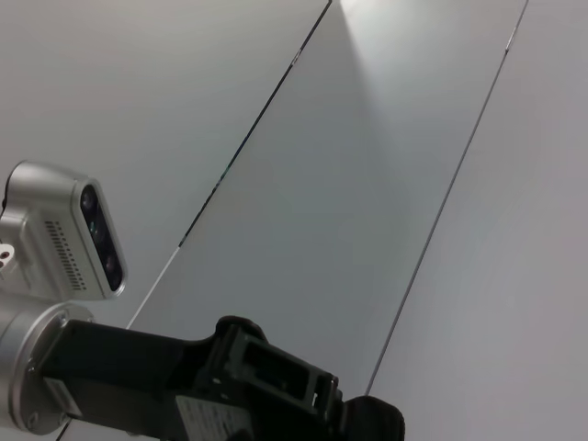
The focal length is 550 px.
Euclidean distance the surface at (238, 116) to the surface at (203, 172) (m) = 0.125
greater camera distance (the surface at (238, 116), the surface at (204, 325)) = surface at (238, 116)
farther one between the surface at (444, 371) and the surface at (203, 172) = surface at (203, 172)
